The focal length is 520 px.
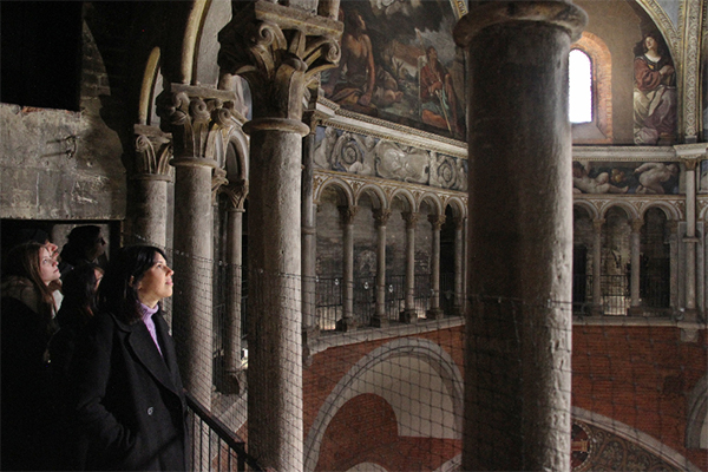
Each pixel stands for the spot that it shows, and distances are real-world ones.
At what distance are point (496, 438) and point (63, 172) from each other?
595 cm

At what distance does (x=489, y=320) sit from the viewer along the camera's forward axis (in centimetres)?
200

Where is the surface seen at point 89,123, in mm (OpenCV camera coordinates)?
(-3259, -1386, 6371)

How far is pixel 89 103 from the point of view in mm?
6434

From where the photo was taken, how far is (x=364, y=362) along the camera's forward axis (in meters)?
11.0

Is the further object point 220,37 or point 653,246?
point 653,246

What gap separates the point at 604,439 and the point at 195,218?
46.7 feet

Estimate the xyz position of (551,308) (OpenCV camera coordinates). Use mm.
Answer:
(750, 275, 1965)

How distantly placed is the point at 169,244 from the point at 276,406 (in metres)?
4.26

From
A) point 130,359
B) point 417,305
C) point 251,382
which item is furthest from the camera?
point 417,305

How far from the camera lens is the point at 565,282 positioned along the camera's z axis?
2023 millimetres

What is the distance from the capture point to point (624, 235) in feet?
54.4

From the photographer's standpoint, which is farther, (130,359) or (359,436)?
(359,436)

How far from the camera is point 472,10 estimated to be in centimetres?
209

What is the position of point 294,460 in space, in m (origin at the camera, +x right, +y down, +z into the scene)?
(-0.40, 1.52, 3.50)

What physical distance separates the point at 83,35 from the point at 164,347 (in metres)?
5.61

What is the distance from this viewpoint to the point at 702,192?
14.8 meters

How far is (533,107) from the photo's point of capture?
2008 mm

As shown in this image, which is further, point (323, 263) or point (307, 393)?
point (323, 263)

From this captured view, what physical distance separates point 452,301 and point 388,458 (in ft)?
14.7

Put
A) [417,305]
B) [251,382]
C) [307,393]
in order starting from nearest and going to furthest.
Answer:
[251,382], [307,393], [417,305]

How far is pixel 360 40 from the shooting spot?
38.4 ft

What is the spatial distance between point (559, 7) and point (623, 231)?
54.5 ft
